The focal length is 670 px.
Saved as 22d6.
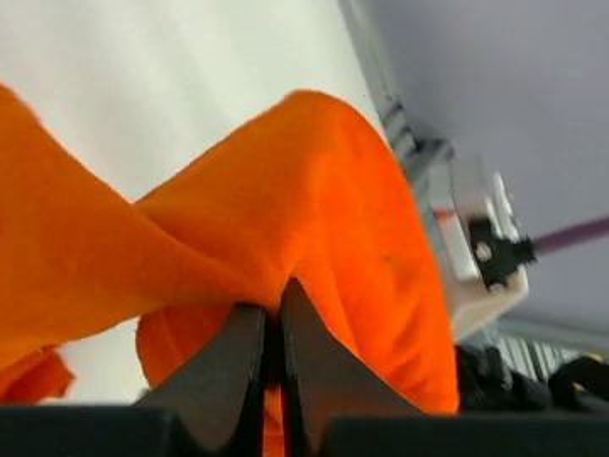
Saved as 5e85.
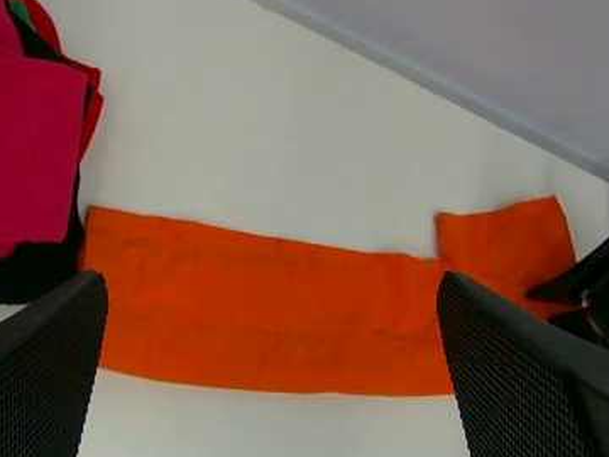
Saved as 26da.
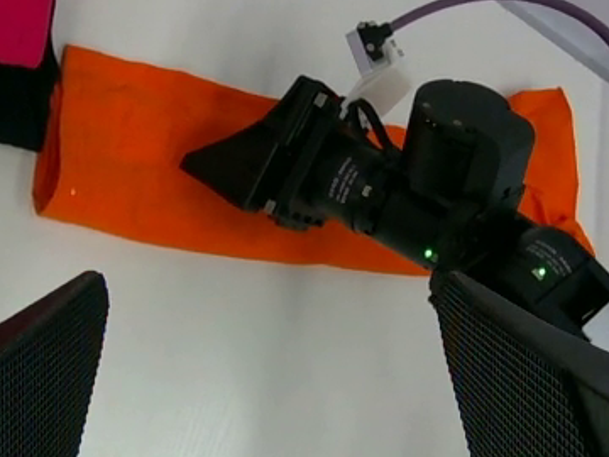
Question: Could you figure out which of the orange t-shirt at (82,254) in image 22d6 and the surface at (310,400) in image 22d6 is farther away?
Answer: orange t-shirt at (82,254) in image 22d6

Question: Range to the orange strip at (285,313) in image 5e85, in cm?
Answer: 61.7

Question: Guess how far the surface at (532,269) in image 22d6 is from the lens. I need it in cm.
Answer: 86.8

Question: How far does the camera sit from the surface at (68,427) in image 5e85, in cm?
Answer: 12.2

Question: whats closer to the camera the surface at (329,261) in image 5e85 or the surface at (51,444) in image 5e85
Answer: surface at (51,444) in image 5e85

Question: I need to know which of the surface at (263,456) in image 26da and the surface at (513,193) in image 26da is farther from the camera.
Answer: surface at (263,456) in image 26da

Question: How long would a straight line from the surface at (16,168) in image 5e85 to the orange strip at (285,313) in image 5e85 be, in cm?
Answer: 27.4

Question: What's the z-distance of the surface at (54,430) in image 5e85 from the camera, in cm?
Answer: 11.5

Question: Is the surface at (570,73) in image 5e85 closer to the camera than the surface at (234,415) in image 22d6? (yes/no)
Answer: no

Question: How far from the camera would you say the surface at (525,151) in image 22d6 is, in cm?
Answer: 74.9

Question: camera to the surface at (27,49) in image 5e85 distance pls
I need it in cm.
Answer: 49.9

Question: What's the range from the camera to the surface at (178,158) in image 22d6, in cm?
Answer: 50.5

